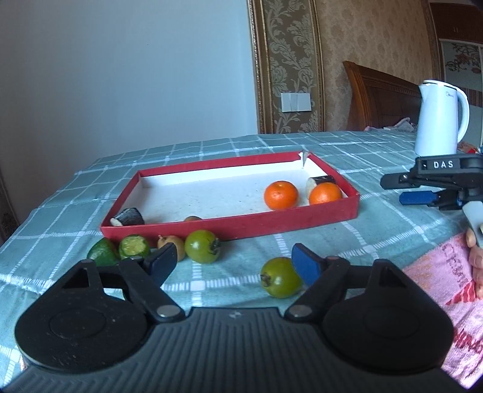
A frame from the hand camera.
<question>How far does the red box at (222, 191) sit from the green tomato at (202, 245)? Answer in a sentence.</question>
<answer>They're about 16.0 cm apart.</answer>
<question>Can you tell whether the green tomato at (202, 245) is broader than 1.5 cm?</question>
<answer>Yes</answer>
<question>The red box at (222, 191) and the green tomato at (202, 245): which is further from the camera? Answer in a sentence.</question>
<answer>It's the red box.</answer>
